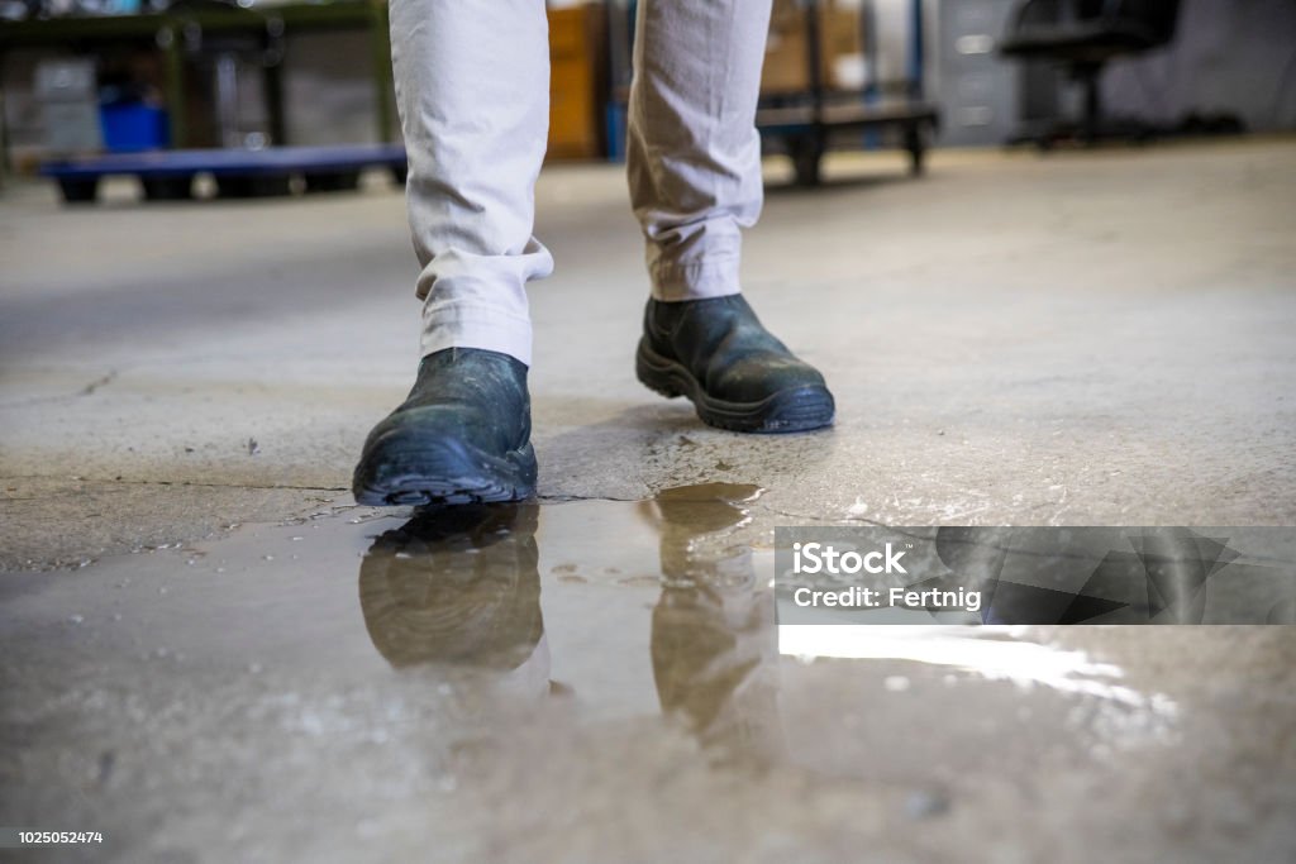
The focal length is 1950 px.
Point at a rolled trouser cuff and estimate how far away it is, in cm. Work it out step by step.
Pixel: (475, 330)
Edges: (423, 324), (530, 337)
Span in pixels = sqrt((530 - 423)^2 + (337 - 324)^2) = 108 px
Physical span: about 10.1 cm
Depth = focal length * physical span / span in pixels = 1950 * 10.1 / 108 = 182.4 cm
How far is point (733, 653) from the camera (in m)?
1.415
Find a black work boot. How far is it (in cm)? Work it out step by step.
Pixel: (729, 367)
Edges: (646, 325), (829, 419)
Span in pixels = sqrt((829 - 646)^2 + (419 - 325)^2) = 206 px
Physical span: about 21.7 cm
Depth = focal length * physical span / span in pixels = 1950 * 21.7 / 206 = 205.4 cm
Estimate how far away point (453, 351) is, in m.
1.802
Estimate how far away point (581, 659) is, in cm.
141.7
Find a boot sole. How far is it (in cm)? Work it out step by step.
Pixel: (737, 413)
Edges: (635, 373), (829, 423)
Span in pixels = sqrt((829 - 635)^2 + (423 - 373)^2) = 200 px
Physical span: about 20.5 cm
Depth = focal length * physical span / span in pixels = 1950 * 20.5 / 200 = 199.9 cm
